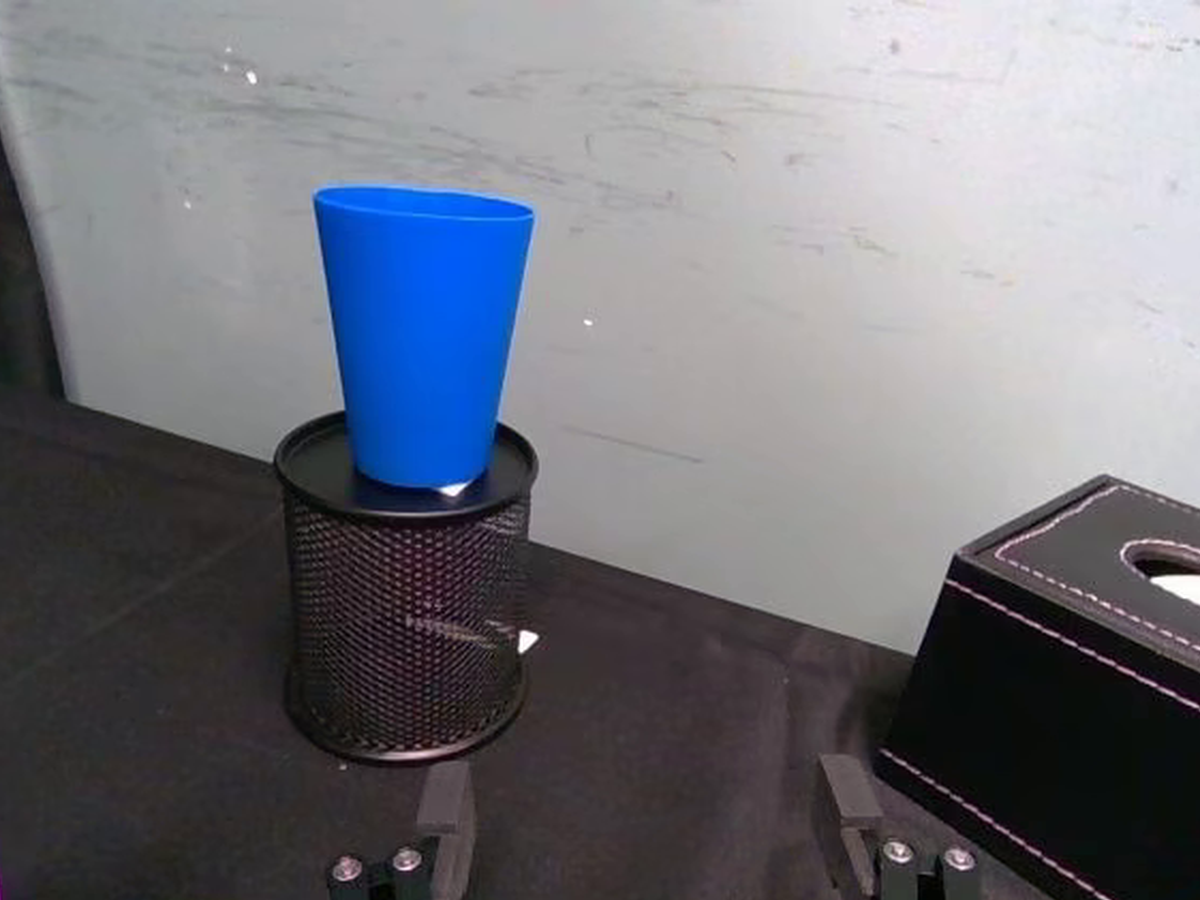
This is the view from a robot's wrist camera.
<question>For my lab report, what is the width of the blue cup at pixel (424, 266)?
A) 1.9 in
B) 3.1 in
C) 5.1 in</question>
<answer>A</answer>
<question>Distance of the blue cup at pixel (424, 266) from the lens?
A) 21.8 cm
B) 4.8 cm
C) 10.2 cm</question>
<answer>A</answer>
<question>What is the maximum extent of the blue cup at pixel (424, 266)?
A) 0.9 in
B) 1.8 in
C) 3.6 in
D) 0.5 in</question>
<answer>C</answer>
